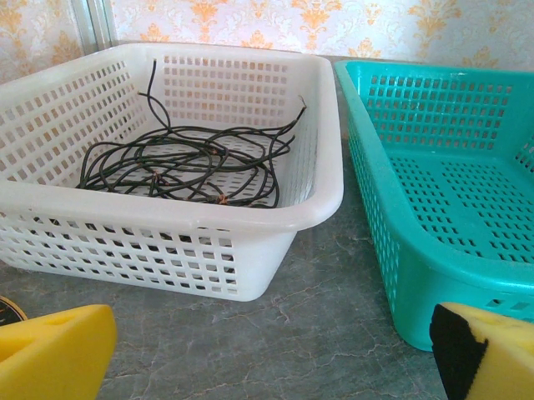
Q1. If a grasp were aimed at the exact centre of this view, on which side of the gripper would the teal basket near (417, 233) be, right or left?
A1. right

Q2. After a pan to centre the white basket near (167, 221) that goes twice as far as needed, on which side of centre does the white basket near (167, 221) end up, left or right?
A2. right

